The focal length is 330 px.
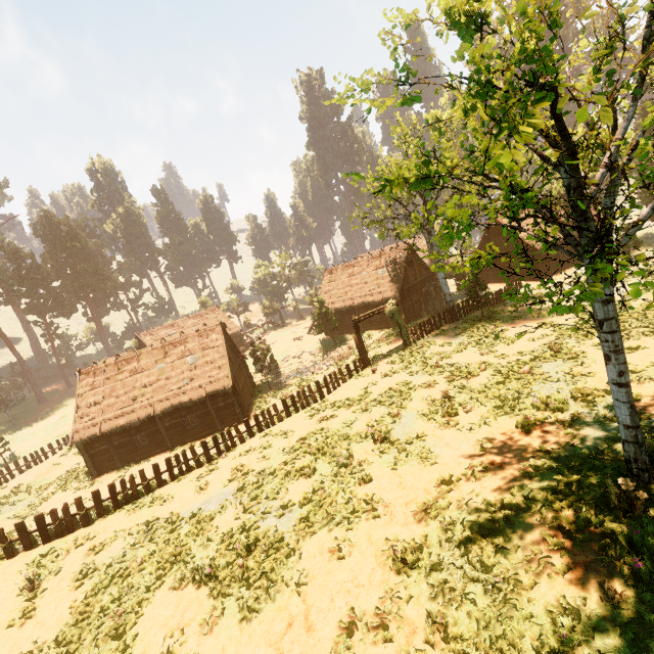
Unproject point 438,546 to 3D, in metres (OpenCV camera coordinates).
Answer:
(2.68, 5.25, 7.83)

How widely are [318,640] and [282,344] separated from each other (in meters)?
39.6

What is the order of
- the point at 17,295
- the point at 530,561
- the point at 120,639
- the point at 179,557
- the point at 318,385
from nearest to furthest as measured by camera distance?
1. the point at 530,561
2. the point at 120,639
3. the point at 179,557
4. the point at 318,385
5. the point at 17,295

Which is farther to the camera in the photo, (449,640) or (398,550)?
(398,550)

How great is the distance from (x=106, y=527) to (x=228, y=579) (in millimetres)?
7941

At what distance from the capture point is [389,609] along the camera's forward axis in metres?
6.95

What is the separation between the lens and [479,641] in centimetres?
571

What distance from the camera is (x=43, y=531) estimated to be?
13.4 metres

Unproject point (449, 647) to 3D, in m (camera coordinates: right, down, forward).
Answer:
(2.18, 5.73, 5.84)

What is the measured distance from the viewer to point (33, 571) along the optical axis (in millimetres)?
11555

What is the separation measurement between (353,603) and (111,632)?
7.29 meters

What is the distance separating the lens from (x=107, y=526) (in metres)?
14.0

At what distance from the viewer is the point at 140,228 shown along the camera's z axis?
76438 mm

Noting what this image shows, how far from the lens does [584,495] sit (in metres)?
7.18

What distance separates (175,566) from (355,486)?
6.56 m

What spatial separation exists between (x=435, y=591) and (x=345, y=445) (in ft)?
23.4

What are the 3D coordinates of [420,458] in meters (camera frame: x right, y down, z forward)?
(3.21, 4.50, 11.21)

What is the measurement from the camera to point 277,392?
30172 millimetres

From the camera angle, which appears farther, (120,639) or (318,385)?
(318,385)

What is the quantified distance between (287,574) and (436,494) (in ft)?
15.5

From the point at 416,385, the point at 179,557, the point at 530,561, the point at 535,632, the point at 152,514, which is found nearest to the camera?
the point at 535,632

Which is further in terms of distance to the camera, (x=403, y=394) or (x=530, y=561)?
(x=403, y=394)

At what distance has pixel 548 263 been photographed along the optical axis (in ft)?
113
